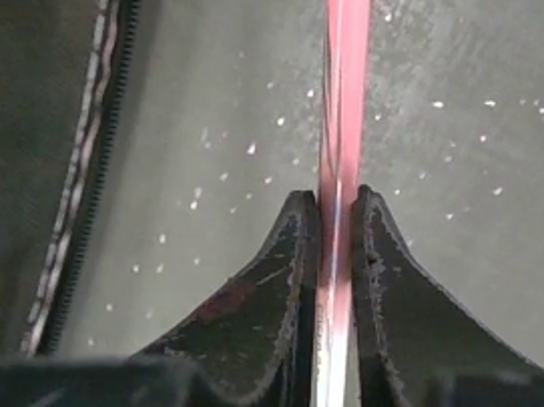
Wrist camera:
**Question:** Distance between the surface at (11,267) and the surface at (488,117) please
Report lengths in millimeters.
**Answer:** approximately 145 millimeters

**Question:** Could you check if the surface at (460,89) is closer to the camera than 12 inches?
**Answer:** yes

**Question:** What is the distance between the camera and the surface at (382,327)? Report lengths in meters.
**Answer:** approximately 0.09 meters

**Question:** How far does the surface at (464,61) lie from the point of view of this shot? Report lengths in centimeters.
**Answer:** approximately 22 centimeters

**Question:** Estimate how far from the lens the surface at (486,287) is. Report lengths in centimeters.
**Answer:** approximately 26 centimeters

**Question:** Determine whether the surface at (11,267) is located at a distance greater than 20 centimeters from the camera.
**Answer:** yes

